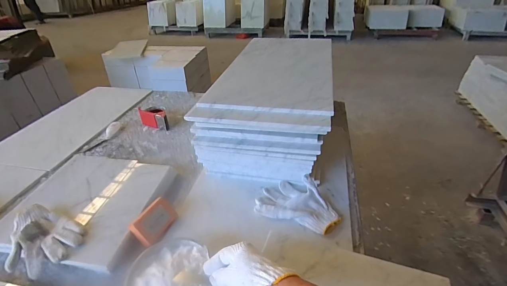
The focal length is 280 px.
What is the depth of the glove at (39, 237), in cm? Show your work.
Opposite edges: (53, 211), (33, 280)
True size ≈ 15.0 cm
Apparent size = √((53 - 33)² + (280 - 211)²) = 72 px
Distance = focal length × true size / apparent size = 280 × 15.0 / 72 = 58.3 cm
